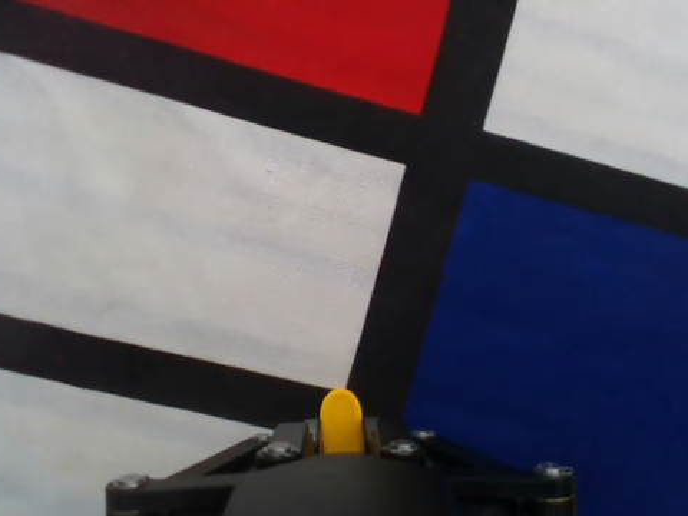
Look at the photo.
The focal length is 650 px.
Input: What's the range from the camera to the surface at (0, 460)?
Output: Somewhere near 25.4 centimeters.
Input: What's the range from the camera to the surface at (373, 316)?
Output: Somewhere near 26.4 centimeters.
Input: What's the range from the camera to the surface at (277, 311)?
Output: Somewhere near 26.0 centimeters.
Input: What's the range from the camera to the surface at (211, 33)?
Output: Somewhere near 25.0 centimeters.
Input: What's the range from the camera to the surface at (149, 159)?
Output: Somewhere near 25.2 centimeters.
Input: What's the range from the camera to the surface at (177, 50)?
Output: Somewhere near 25.0 centimeters.
